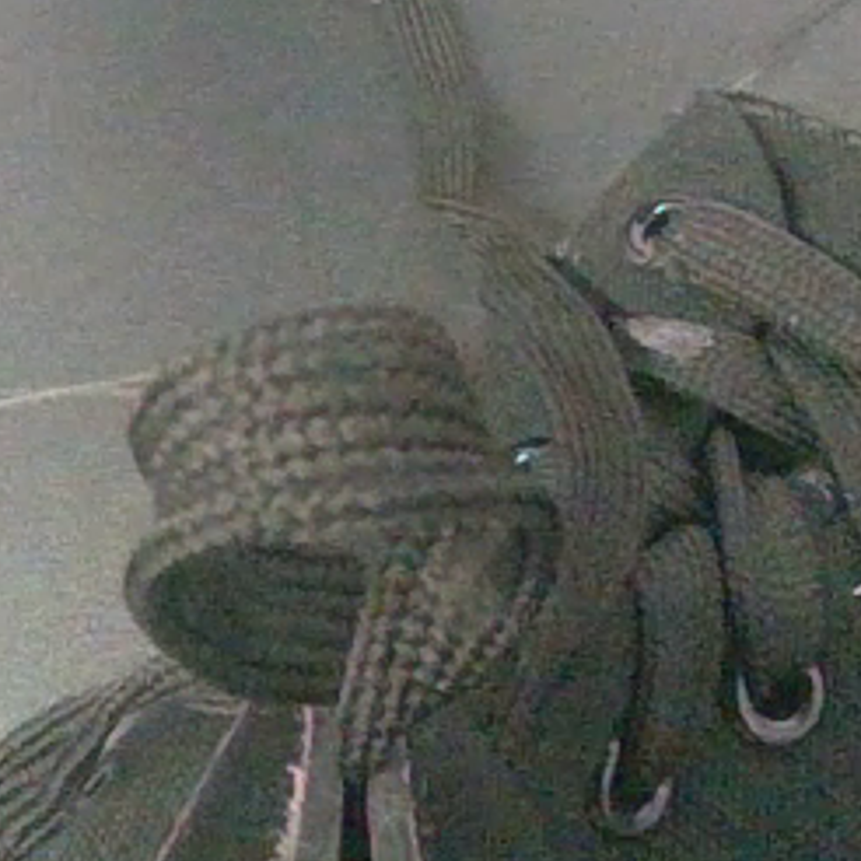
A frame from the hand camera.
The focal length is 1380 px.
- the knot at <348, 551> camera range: 9 centimetres.
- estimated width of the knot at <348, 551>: 3 centimetres.
